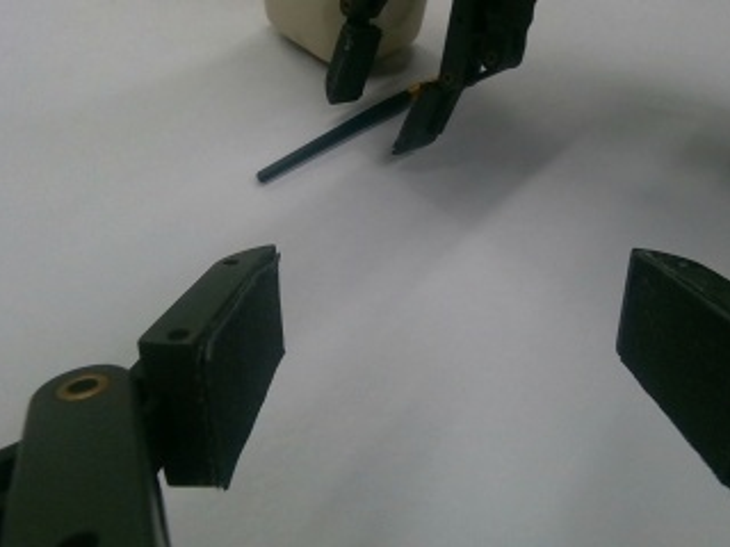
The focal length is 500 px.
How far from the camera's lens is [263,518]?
0.15m

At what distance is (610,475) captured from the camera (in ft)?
0.55

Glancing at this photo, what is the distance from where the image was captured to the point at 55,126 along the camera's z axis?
24.6 centimetres

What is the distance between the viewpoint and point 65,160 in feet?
0.76

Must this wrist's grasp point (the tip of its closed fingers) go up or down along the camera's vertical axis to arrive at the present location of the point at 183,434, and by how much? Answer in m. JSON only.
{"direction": "down", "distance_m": 0.021}

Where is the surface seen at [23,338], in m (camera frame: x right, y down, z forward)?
(-0.117, 0.022, 0.179)

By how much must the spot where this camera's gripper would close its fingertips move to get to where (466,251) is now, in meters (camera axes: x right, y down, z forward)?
(0.029, -0.012, 0.115)

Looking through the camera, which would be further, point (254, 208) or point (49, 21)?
point (49, 21)

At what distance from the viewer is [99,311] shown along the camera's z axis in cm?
18.8

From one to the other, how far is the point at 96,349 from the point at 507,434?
148 mm

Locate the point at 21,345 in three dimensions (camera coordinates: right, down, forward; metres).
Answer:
(-0.117, 0.025, 0.177)

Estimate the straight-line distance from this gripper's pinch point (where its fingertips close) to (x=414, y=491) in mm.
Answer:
85

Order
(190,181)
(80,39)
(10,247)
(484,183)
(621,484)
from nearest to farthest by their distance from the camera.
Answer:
1. (621,484)
2. (10,247)
3. (190,181)
4. (484,183)
5. (80,39)

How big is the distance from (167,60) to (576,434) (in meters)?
0.29

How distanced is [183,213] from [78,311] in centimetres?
5.9

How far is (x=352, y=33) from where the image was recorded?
0.809 ft

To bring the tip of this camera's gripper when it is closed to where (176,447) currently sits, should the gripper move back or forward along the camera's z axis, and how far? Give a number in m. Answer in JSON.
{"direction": "back", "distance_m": 0.036}

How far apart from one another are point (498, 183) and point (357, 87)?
0.09 metres

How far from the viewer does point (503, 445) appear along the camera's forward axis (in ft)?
0.56

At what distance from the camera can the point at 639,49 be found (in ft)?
1.20

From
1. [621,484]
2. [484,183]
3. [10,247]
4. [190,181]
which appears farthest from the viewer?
[484,183]

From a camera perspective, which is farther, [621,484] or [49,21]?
[49,21]

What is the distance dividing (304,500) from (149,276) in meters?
0.10

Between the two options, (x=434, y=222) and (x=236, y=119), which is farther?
(x=236, y=119)

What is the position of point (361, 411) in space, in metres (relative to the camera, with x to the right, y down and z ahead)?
(-0.001, 0.048, 0.174)

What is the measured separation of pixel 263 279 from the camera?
0.308 ft

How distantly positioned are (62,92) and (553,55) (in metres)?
0.31
